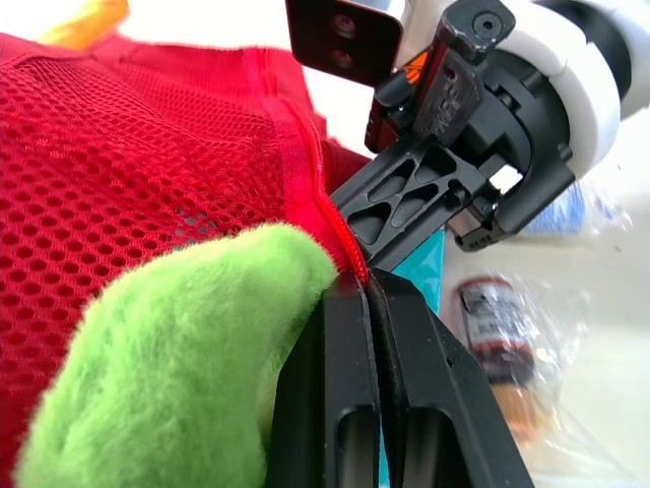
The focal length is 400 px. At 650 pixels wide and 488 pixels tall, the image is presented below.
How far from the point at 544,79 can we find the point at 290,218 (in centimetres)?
7.9

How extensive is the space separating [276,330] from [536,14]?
104mm

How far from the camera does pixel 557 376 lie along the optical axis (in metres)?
0.160

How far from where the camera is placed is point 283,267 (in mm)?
75

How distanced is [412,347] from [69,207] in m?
0.097

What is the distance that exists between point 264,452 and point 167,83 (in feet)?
0.590

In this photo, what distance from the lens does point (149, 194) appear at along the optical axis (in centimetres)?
11.6

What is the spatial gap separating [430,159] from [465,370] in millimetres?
68

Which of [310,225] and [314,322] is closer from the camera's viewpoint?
[314,322]

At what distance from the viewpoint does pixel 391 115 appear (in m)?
0.116

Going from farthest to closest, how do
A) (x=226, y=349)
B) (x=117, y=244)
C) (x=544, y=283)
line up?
(x=544, y=283), (x=117, y=244), (x=226, y=349)

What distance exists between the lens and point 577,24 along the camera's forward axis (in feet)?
0.354

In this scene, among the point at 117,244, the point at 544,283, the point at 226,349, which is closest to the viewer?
the point at 226,349

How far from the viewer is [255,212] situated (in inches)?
4.79

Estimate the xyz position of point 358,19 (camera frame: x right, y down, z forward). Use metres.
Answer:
(0.009, -0.070, 0.121)

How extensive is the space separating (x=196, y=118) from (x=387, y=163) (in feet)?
0.278

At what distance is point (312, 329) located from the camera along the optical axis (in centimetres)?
7.0

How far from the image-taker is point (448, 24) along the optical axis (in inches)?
3.61

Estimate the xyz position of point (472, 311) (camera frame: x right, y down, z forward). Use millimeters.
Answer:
(62, 28, 171)

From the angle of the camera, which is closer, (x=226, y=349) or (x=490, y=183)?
(x=226, y=349)

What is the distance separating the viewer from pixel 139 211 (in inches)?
4.46

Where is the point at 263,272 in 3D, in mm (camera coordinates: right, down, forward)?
(-11, 5, 69)
